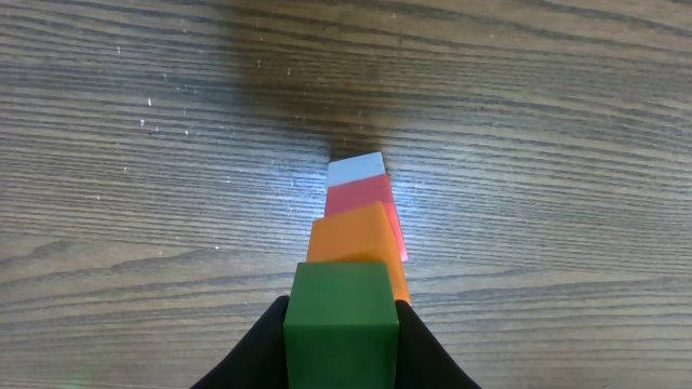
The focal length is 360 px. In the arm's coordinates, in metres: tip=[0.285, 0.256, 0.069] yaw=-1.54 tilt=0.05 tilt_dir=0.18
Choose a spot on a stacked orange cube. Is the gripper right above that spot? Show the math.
Stacked orange cube: at (351, 240)
Where the gripper would land: (345, 306)
Gap right in the image: about 0.001 m
Gap up in the image: about 0.012 m
Image right, in the arm's axes = (cos(yaw), sin(yaw)) = (cos(-1.54), sin(-1.54)) = (0.031, -1.000)
Image up, in the arm's axes = (-sin(yaw), cos(yaw)) = (1.000, 0.031)
Move = gap right * image right + gap up * image up = 0.001 * (0.031, -1.000) + 0.012 * (1.000, 0.031) = (0.012, -0.001) m
Goal = tip + move = (0.285, 0.256) + (0.012, -0.001) = (0.297, 0.255) m
Length of the move = sqrt(0.012^2 + (-0.001)^2) = 0.012 m
Lined up (within 0.02 m)? 0.012 < 0.02, so yes
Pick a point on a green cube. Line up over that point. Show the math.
Green cube: at (337, 297)
Where the gripper would land: (345, 306)
Gap right in the image: about -0.003 m
Gap up in the image: about 0.012 m
Image right, in the arm's axes = (cos(yaw), sin(yaw)) = (cos(-1.54), sin(-1.54)) = (0.031, -1.000)
Image up, in the arm's axes = (-sin(yaw), cos(yaw)) = (1.000, 0.031)
Move = gap right * image right + gap up * image up = -0.003 * (0.031, -1.000) + 0.012 * (1.000, 0.031) = (0.012, 0.003) m
Goal = tip + move = (0.285, 0.256) + (0.012, 0.003) = (0.297, 0.259) m
Length of the move = sqrt(0.012^2 + 0.003^2) = 0.012 m
Lined up before moving (within 0.02 m)? 0.012 < 0.02, so yes
